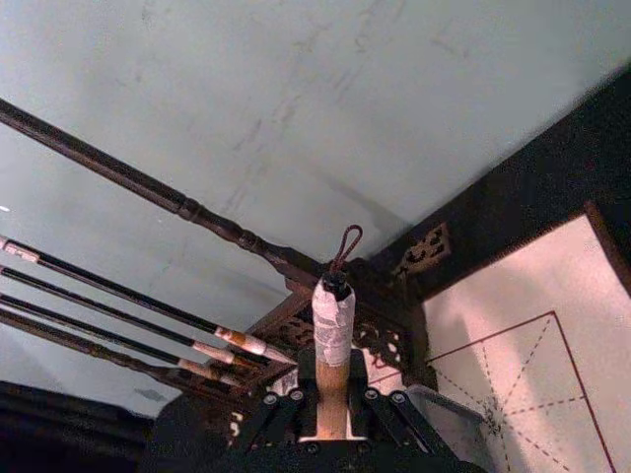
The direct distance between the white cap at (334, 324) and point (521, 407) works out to 6.1 inches.
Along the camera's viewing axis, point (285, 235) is 16.9 inches out.
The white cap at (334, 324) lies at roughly 5.4 inches from the camera.
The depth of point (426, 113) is 12.1 inches.
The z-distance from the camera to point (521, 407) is 8.6 inches.
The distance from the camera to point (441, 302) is 12.1 inches.
